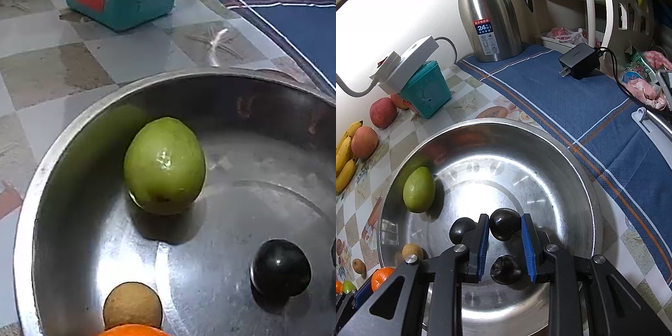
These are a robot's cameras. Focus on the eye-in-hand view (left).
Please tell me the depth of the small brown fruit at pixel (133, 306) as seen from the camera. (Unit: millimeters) 142 mm
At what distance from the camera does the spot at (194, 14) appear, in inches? 13.1 in
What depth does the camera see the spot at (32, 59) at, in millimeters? 257 mm
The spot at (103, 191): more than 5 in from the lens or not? Yes
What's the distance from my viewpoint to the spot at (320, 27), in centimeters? 37.3 cm
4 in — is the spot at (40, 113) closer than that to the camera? No
